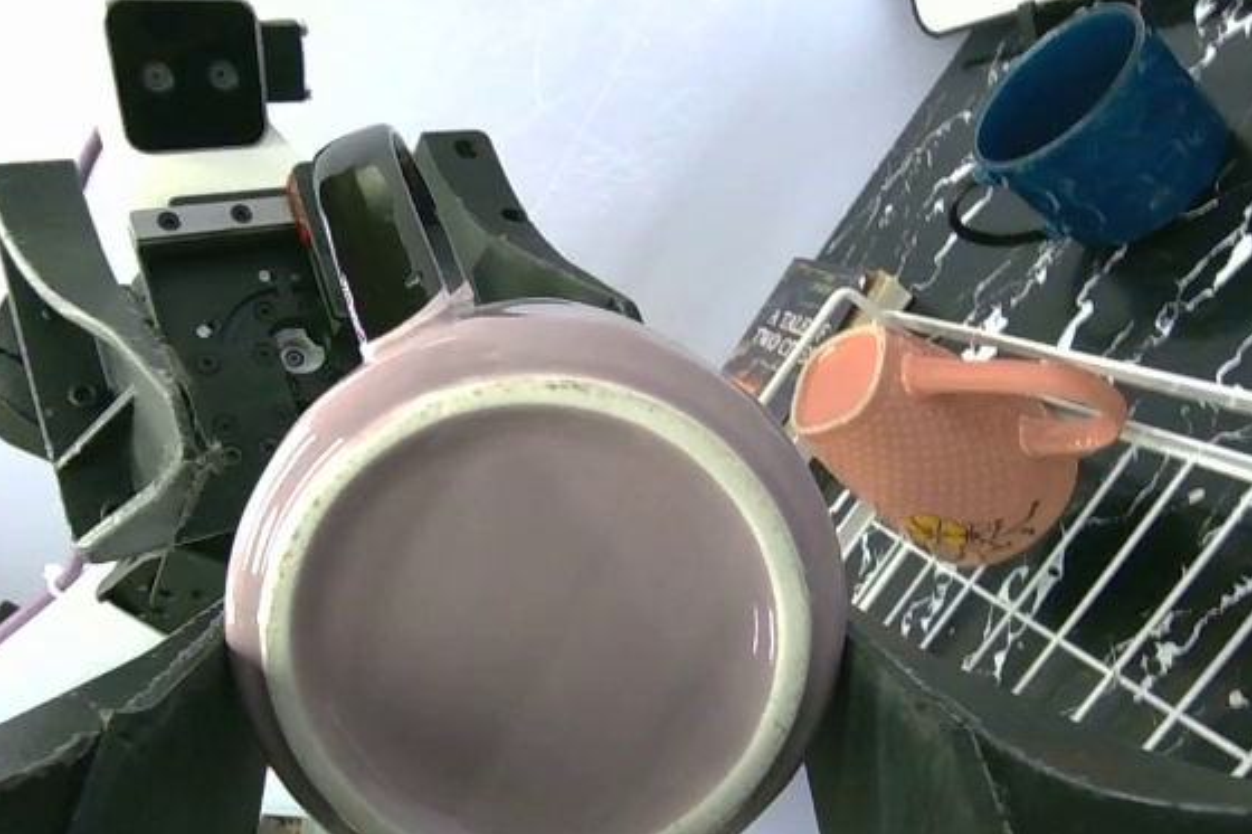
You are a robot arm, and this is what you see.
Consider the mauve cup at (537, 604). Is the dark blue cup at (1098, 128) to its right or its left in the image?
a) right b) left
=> a)
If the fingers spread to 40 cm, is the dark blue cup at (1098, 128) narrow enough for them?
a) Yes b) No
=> a)
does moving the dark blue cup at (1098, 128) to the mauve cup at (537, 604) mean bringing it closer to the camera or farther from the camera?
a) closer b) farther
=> a)
